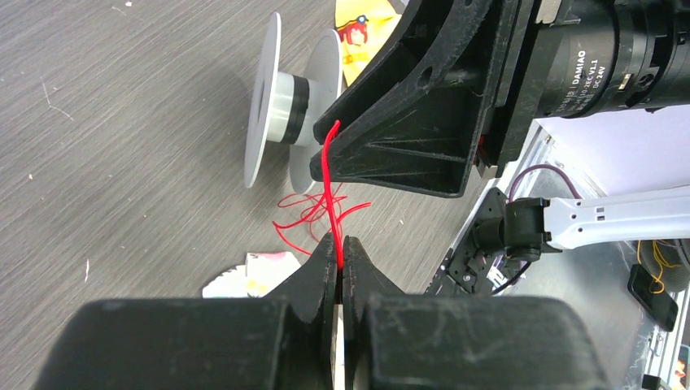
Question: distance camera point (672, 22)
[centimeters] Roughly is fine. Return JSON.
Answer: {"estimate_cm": 14}

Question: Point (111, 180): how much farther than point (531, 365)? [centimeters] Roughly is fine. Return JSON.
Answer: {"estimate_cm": 39}

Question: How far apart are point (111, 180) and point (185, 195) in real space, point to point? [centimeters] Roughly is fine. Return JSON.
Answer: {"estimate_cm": 9}

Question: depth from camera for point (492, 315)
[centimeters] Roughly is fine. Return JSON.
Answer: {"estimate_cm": 3}

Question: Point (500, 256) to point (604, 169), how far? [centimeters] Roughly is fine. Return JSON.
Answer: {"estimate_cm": 33}

